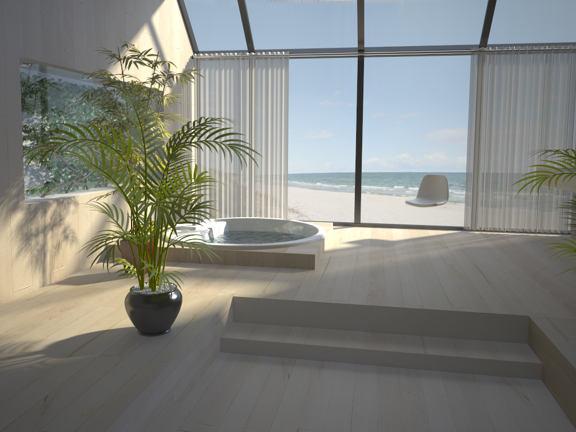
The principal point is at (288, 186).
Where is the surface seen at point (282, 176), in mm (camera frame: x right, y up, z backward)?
(-72, 113, -6089)

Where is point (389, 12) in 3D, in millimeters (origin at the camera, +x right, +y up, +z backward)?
(3193, 5472, -15658)

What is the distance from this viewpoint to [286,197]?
6.12 meters

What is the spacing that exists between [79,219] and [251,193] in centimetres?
256

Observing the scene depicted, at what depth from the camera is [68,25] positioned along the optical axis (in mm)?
3716

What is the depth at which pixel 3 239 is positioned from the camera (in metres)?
3.12

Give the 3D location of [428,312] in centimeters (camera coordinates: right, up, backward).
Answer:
(87, -78, -307)

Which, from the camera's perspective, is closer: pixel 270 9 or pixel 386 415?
pixel 386 415

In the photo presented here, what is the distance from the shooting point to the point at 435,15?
50.4ft

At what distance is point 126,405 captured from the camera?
192cm

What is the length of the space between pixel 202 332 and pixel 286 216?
3.47m

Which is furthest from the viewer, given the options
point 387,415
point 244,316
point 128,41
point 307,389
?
point 128,41

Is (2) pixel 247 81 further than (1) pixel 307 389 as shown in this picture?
Yes

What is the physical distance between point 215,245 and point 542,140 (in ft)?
12.7

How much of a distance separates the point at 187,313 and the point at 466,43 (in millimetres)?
14512

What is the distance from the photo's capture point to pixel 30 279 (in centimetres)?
337

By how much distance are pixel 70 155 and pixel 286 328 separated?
7.00 feet

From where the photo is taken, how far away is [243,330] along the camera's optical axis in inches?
124

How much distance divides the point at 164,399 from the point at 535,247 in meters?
4.10

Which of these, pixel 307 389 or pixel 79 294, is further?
pixel 79 294

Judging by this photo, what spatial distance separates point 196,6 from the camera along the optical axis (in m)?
14.8

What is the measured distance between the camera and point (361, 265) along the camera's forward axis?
415 cm

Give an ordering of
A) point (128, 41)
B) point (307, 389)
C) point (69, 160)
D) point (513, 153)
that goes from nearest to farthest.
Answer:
1. point (307, 389)
2. point (69, 160)
3. point (128, 41)
4. point (513, 153)
